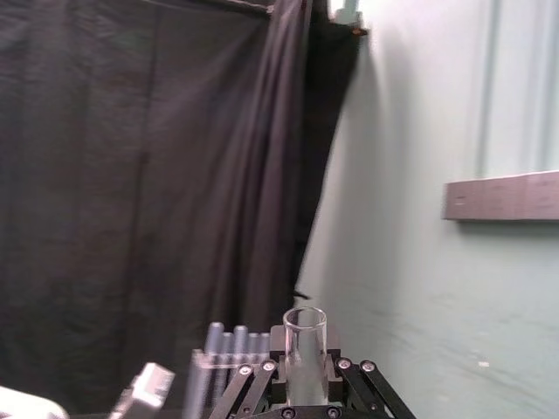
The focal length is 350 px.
> please estimate depth for the spot at [147, 142]
~46.8 in
> Camera distance of the spot at [105, 65]?
~46.2 in
> camera to the spot at [81, 231] distance pls
~44.8 in
> Distance of the spot at [103, 51] from the lens?
~46.3 in
> how far is it the spot at [363, 137] to the spot at [224, 184]
~19.5 in
> How far do you reckon the spot at [81, 231] is from the spot at [163, 115]?
~19.0 in
> Let me know the depth of the spot at [163, 115].
~47.3 in
